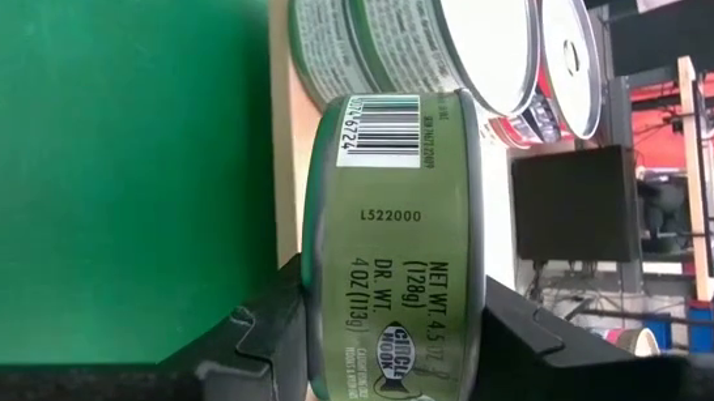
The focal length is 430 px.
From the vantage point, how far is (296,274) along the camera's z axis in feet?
0.296

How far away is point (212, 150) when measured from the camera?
0.608 feet

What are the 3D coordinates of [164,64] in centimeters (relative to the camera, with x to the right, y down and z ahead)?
(-7.9, -5.6, 17.1)

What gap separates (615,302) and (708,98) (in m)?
1.302

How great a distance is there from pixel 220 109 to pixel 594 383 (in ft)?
0.580

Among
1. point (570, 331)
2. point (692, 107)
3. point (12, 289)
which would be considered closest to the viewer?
point (570, 331)

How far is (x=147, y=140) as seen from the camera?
0.164m

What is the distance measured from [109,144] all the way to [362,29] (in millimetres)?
101

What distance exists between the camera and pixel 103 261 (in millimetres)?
150

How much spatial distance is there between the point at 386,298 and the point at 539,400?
0.096 feet

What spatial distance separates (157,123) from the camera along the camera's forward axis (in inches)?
6.60

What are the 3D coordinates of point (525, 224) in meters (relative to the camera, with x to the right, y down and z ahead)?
(0.959, 0.134, 2.471)

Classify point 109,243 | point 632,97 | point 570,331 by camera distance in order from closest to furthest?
1. point 570,331
2. point 109,243
3. point 632,97

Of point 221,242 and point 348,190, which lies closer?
point 348,190

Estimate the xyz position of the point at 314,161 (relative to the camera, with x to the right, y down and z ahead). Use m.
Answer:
(-0.009, -0.008, 0.087)

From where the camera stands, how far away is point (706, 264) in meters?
2.134

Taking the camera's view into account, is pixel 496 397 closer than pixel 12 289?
Yes

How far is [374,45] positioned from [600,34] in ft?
13.963

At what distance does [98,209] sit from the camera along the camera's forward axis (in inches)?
5.89

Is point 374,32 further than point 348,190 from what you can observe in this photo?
Yes

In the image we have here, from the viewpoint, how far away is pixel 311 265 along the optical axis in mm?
82

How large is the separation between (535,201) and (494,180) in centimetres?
232.5

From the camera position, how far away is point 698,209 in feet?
7.121
